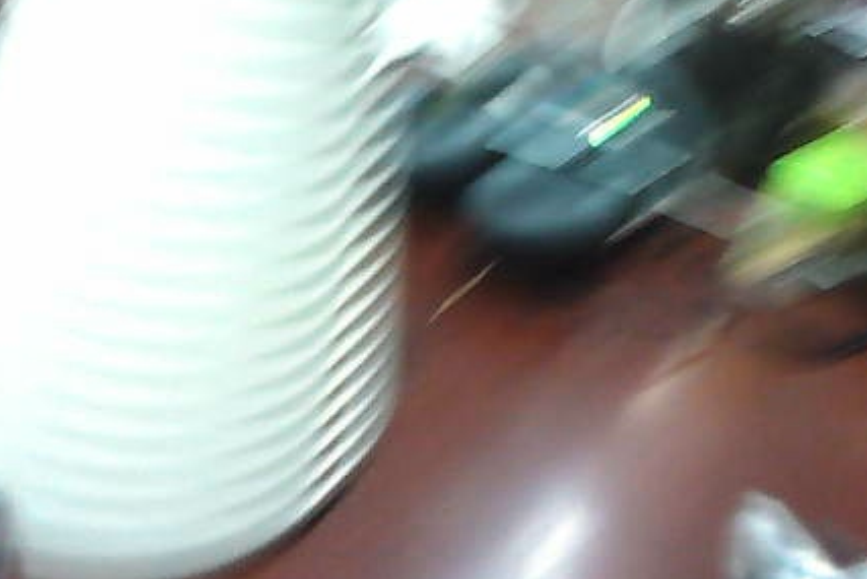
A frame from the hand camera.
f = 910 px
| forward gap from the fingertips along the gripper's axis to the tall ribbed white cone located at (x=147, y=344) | 11.8 centimetres |
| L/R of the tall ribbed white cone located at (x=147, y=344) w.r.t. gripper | left |
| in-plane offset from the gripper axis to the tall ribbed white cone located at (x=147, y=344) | 8.0 centimetres to the left / 6.6 centimetres down |
